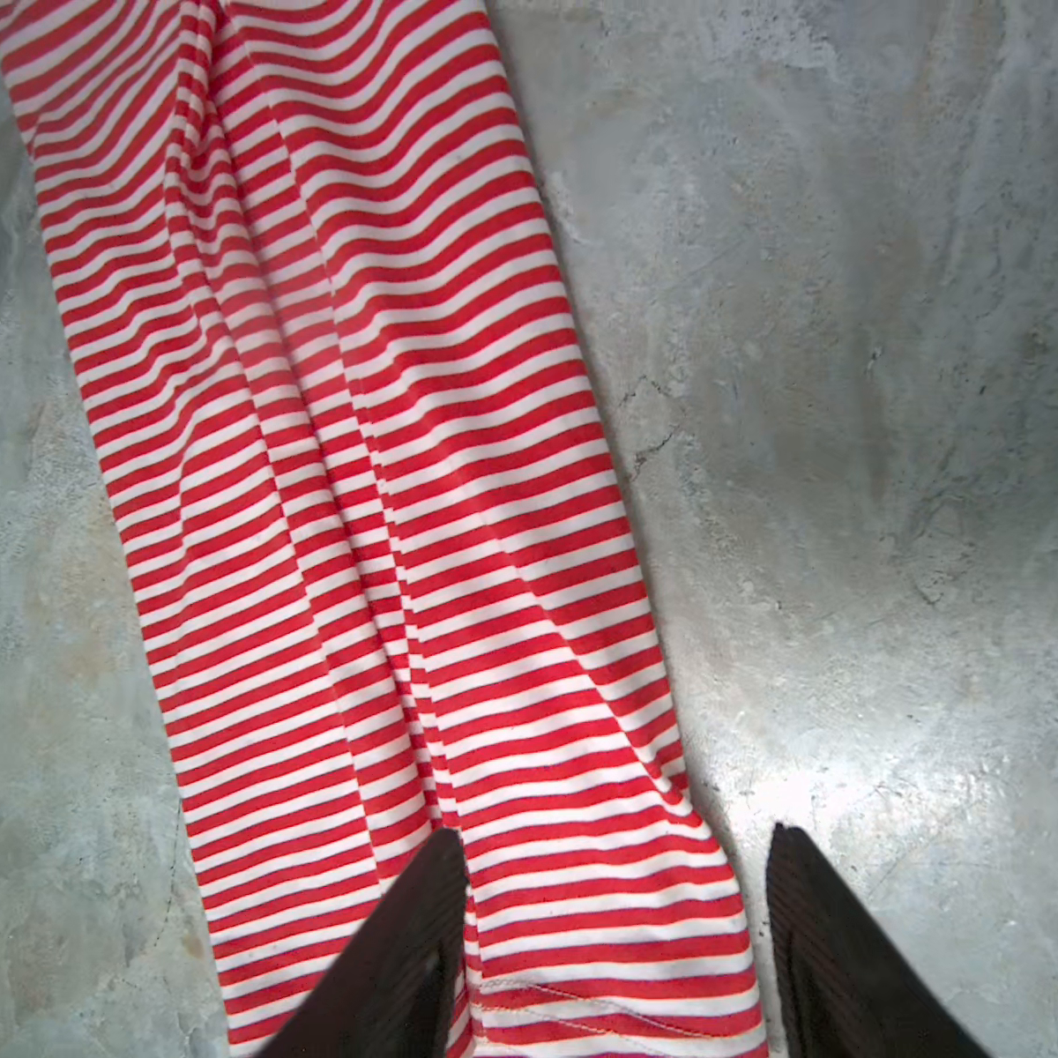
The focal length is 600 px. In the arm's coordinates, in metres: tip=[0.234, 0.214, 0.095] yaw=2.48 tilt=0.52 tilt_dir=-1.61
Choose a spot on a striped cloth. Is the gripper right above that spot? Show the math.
Striped cloth: pixel (357, 468)
Going straight down, the gripper lands at: (700, 682)
Offset right in the picture ≈ -0.123 m
Offset up in the picture ≈ 0.063 m
Picture right, in the arm's axes = (cos(yaw), sin(yaw)) = (cos(2.48), sin(2.48)) = (-0.789, 0.614)
Picture up, in the arm's axes = (-sin(yaw), cos(yaw)) = (-0.614, -0.789)
Move = offset right × picture right + offset up × picture up = -0.123 × (-0.789, 0.614) + 0.063 × (-0.614, -0.789) = (0.058, -0.125) m
Goal = tip + move = (0.234, 0.214) + (0.058, -0.125) = (0.292, 0.089) m
Distance to move = √(0.058² + (-0.125)²) = 0.138 m
Lined up (within 0.02 m)? 0.138 ≥ 0.02, so no
